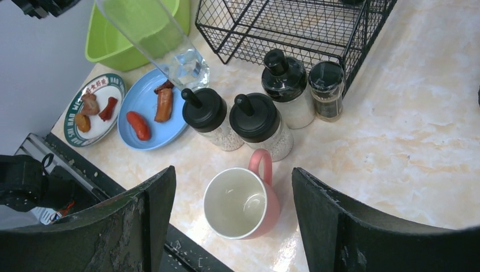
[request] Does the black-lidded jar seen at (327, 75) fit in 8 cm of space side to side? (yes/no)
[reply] Yes
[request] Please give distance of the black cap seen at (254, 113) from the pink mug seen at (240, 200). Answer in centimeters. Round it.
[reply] About 14 cm
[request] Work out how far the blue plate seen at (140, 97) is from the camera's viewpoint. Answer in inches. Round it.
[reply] About 22 in
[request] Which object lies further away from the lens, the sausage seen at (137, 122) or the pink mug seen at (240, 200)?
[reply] The sausage
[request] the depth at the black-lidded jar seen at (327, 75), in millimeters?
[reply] About 295 mm
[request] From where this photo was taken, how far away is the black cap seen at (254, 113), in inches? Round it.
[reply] About 12 in
